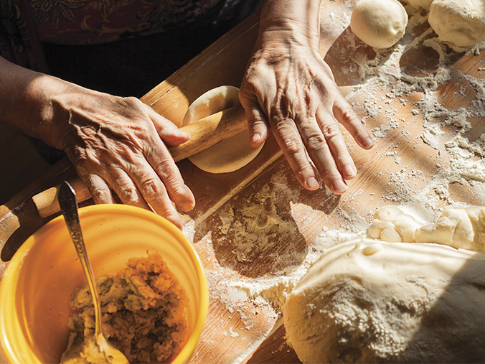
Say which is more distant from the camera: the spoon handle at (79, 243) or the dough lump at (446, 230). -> The dough lump.
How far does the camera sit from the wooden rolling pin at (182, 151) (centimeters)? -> 55.4 cm.
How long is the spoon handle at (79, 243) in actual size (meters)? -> 0.132 m.
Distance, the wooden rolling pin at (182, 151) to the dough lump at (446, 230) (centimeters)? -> 29.3 cm.
